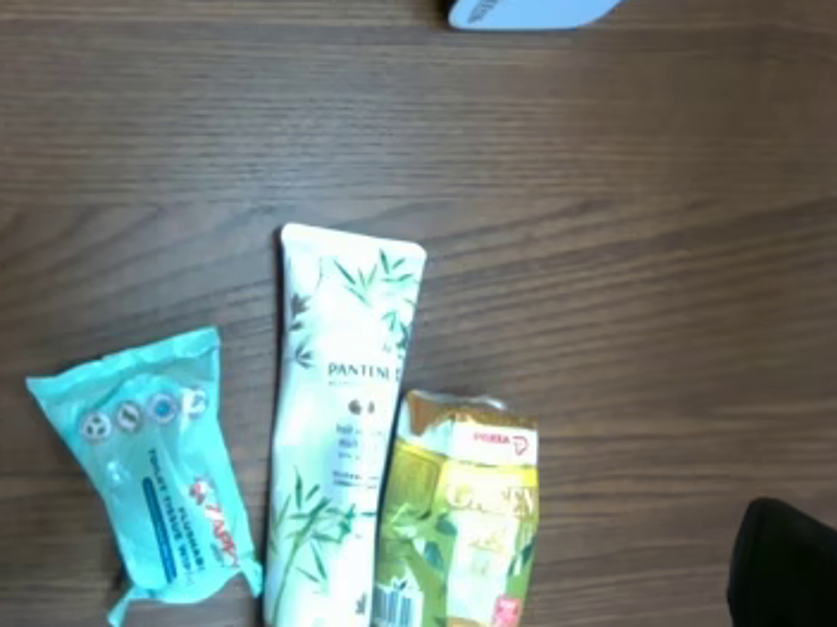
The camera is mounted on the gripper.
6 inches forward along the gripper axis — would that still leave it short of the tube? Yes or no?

yes

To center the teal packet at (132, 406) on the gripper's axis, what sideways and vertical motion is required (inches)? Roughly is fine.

The in-plane displacement from the gripper axis to the teal packet at (132, 406) amounts to 3 inches left and 5 inches down.

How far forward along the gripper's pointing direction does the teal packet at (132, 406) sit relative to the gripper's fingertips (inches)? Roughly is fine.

Moving straight along its axis, the tool tip reaches the level of the teal packet after 8 inches.

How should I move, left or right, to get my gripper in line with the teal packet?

With respect to the fingers, the teal packet is located on the left.

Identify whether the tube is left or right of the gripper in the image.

Relative to the gripper, the tube is on the right.

